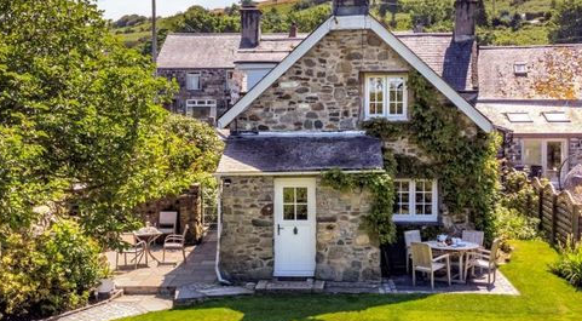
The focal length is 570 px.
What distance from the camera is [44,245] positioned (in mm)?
13167

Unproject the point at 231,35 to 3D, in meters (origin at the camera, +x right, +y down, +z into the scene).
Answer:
(-5.70, -12.12, 55.47)

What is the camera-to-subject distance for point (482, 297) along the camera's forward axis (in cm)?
1321

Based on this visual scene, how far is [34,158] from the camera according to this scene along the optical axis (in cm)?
1039

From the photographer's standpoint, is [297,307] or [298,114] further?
[298,114]

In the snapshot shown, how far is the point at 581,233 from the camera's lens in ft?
53.8

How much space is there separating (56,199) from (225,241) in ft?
16.0

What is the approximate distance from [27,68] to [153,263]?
7.58 metres

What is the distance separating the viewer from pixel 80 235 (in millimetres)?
12468

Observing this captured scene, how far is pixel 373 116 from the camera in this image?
52.0 feet

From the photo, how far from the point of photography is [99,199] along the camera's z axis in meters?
11.8

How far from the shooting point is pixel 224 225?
14855mm

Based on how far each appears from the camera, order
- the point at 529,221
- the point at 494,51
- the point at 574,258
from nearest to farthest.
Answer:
the point at 574,258 < the point at 529,221 < the point at 494,51

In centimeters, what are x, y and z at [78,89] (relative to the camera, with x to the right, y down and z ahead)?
(-423, -143, 1156)

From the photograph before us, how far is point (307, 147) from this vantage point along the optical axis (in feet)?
49.8

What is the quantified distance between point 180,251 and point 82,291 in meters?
4.84

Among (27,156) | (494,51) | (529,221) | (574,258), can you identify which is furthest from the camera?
(494,51)

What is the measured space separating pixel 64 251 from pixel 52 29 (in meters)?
4.99

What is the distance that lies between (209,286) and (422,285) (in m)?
5.44

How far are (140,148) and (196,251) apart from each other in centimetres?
715

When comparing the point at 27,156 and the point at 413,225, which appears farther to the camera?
the point at 413,225

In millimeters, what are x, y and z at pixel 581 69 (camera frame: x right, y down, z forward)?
(18331, -5729, 34774)
